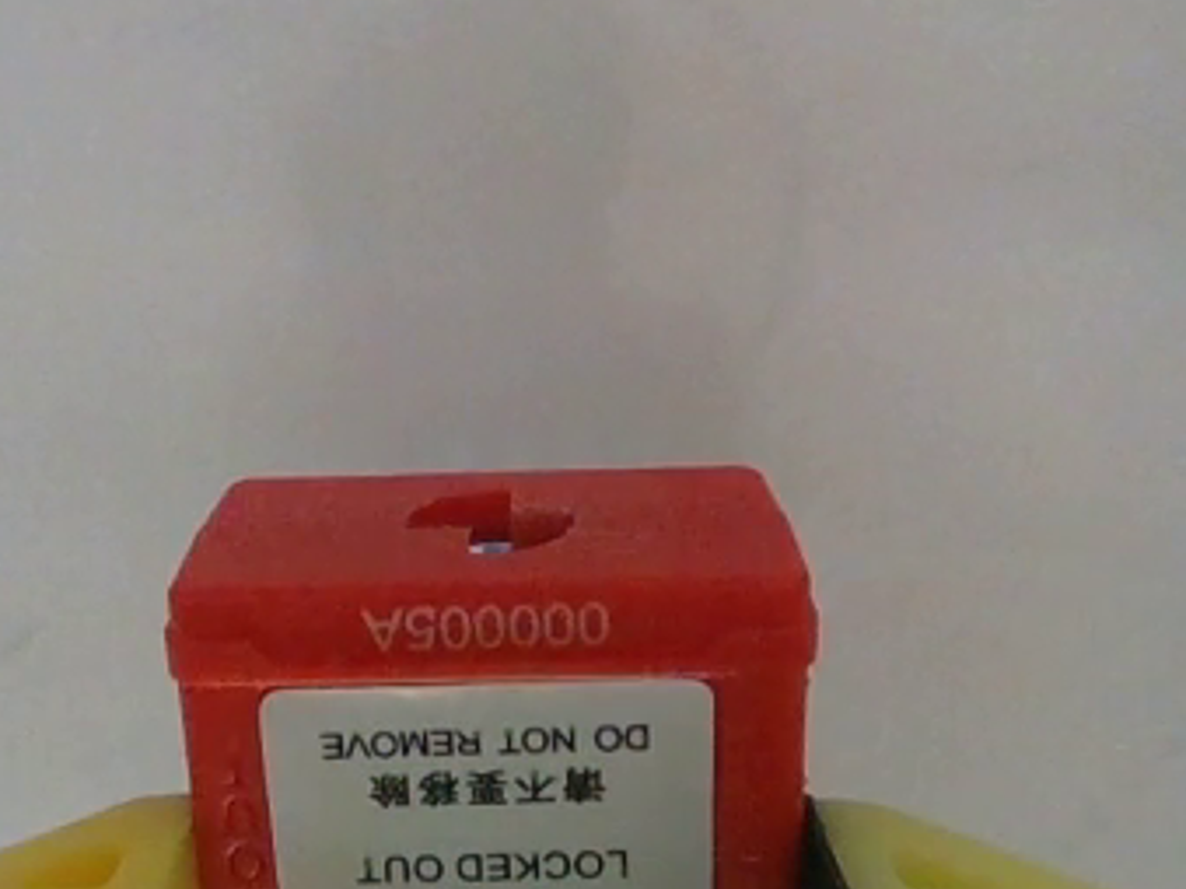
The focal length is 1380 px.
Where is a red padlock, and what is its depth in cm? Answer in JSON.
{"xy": [502, 824], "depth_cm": 8.3}
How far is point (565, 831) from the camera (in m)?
0.083
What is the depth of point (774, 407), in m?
0.147
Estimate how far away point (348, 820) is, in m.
0.083
